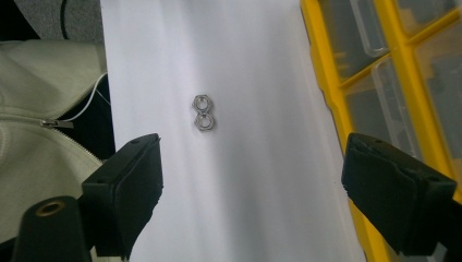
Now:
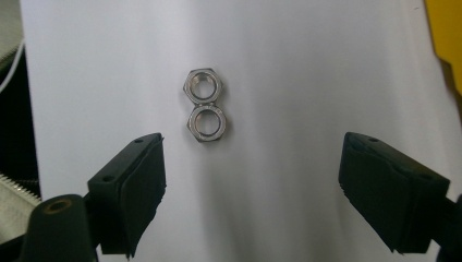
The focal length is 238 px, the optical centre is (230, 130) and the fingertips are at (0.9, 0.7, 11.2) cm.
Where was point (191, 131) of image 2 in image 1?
[196, 125]
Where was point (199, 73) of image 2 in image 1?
[200, 97]
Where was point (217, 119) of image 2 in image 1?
[209, 119]
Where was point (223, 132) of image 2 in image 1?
[212, 126]
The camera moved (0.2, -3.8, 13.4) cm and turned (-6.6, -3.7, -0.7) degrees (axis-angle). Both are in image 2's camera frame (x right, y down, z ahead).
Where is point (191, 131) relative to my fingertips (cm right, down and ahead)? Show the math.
Same point in image 1: (196, 125)
Lens distortion: small
Without the rotation = (196, 125) rotated by (6.6, 3.7, 0.7) degrees = (212, 97)
Parallax in y = 97 - 131 = -34 px
Pixels from centre = 97 - 130 = -33 px
Depth = (focal length · move down - pixels from centre · move ahead) / parallax = (238 · (-3.8) - (-33) · 13.4) / (-34) = (-904.4 - (-442.2)) / (-34) = -462.2 / (-34) = 13.6 cm
Right of the camera = (x - centre x) · depth / focal length = (191 - 230) · 13.6 / 238 = -2.2 cm
Down from the camera = (y - centre y) · depth / focal length = (131 - 130) · 13.6 / 238 = 0.1 cm
From the fingertips = (right, down, depth) - fingertips = (-2.2, 0.1, 13.6) - (0.9, 0.7, 11.2) = (-3.1, -0.6, 2.4) cm
Between the fingers? no
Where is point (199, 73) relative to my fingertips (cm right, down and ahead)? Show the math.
Same point in image 1: (200, 97)
Lens distortion: small
Without the rotation = (200, 97) rotated by (6.6, 3.7, 0.7) degrees = (216, 68)
Parallax in x = 216 - 199 = 17 px
Pixels from centre = 216 - 230 = -14 px
Depth = (focal length · move right - pixels from centre · move ahead) / parallax = (238 · 0.2 - (-14) · 13.4) / 17 = (47.6 - (-187.6)) / 17 = 235.2 / 17 = 13.8 cm
Right of the camera = (x - centre x) · depth / focal length = (199 - 230) · 13.8 / 238 = -1.8 cm
Down from the camera = (y - centre y) · depth / focal length = (73 - 130) · 13.8 / 238 = -3.3 cm
From the fingertips = (right, down, depth) - fingertips = (-1.8, -3.3, 13.8) - (0.9, 0.7, 11.2) = (-2.7, -4.0, 2.6) cm
Between the fingers? no
